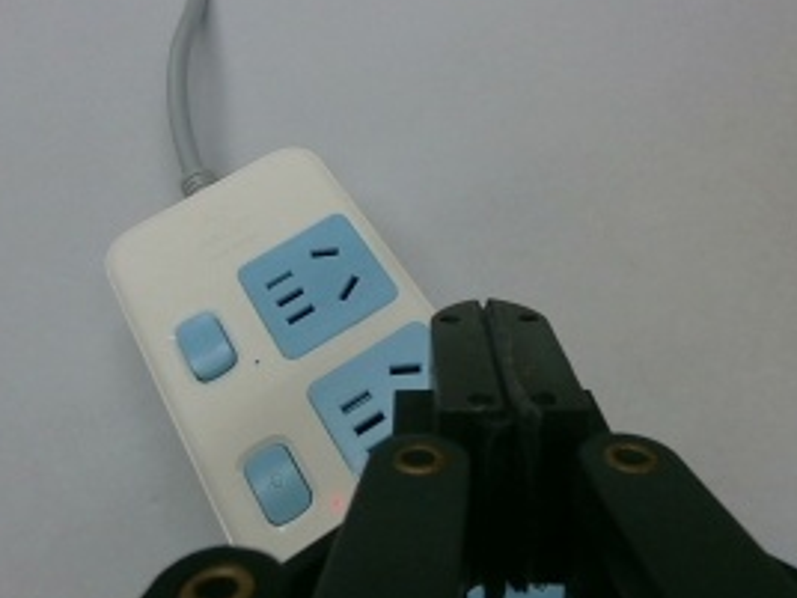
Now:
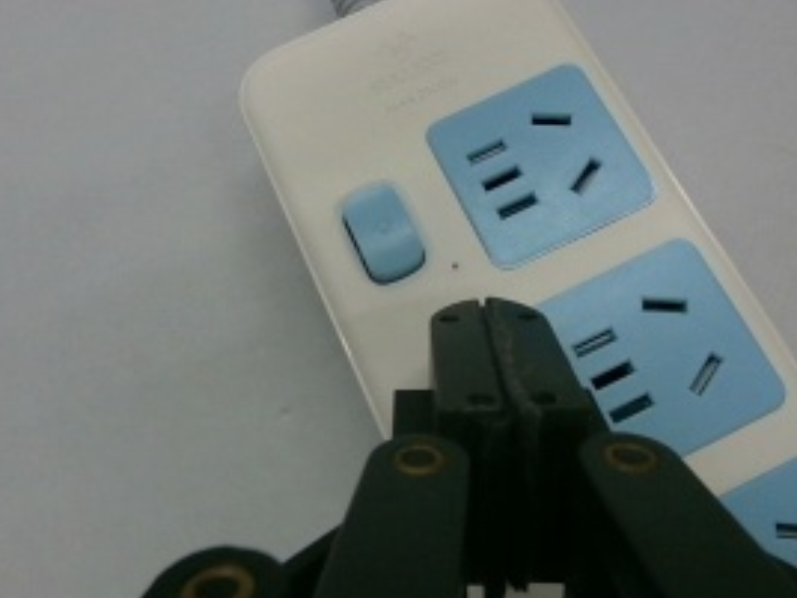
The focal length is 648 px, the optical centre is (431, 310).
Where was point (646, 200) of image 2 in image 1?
[392, 298]
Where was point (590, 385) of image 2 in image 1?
[354, 432]
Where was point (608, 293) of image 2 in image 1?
[366, 366]
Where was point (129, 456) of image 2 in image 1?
[26, 555]
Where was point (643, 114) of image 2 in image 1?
[422, 241]
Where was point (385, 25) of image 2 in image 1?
[209, 202]
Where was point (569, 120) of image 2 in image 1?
[337, 251]
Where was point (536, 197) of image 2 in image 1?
[314, 307]
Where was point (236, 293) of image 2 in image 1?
[116, 412]
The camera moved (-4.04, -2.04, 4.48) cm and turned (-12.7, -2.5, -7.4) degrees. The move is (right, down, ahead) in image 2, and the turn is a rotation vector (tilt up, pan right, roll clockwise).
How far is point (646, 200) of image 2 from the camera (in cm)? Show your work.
In image 1: (392, 298)
Lens distortion: small
Corrected for the turn = (392, 298) rotated by (12.7, 2.5, 7.4) degrees = (431, 149)
Parallax in x = 431 − 646 = -215 px
Pixels from centre = 431 − 431 = 0 px
Depth = (focal length × move right − pixels from centre × move ahead) / parallax = (648 × (-4.04) − 0 × 4.48) / (-215) = (-2617.92 − 0) / (-215) = -2617.92 / (-215) = 12.2 cm
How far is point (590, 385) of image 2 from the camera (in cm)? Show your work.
In image 1: (354, 432)
Lens distortion: small
Corrected for the turn = (354, 432) rotated by (12.7, 2.5, 7.4) degrees = (378, 278)
Parallax in x = 378 − 590 = -212 px
Pixels from centre = 378 − 431 = -53 px
Depth = (focal length × move right − pixels from centre × move ahead) / parallax = (648 × (-4.04) − (-53) × 4.48) / (-212) = (-2617.92 − (-237.44)) / (-212) = -2380.48 / (-212) = 11.2 cm
